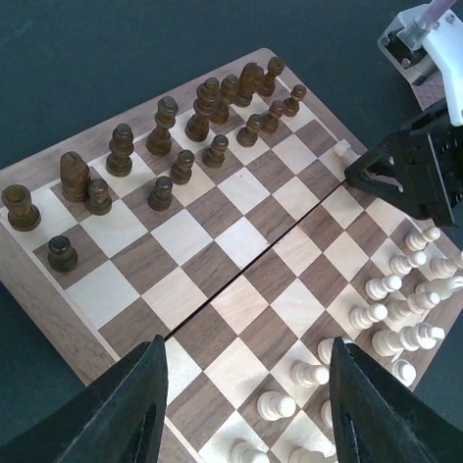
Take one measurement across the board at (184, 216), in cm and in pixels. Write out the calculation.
True size ≈ 14.2 cm
Opposite edges: (107, 121), (234, 278)
Apparent size = √((234 - 107)² + (278 - 121)²) = 202 px
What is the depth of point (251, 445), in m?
0.220
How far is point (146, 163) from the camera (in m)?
0.268
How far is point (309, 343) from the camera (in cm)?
25.6
